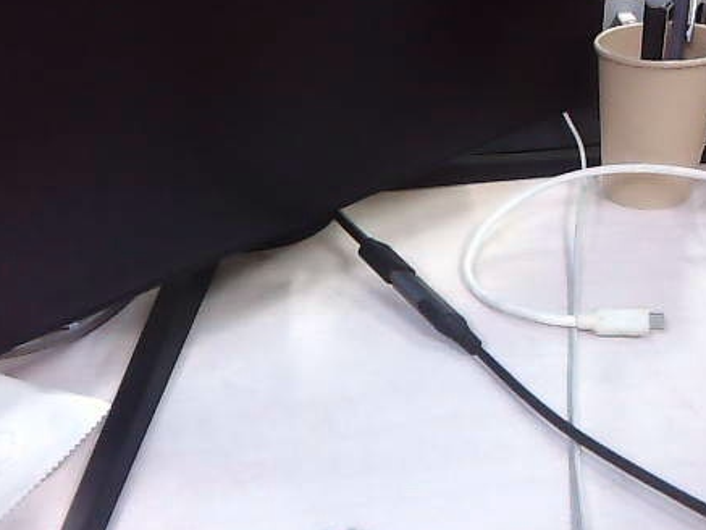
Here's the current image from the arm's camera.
- Which is nearer to the camera, would you say: the point at (459, 94) or the point at (676, 433)?
- The point at (676, 433) sits closer.
- Please tell me the depth of the point at (500, 63) as seen from the camera. I need it in inches.
- Approximately 15.3 inches.
- In this picture, how far from the camera is the point at (638, 341)? I need it in inches.
- Close to 13.0 inches.
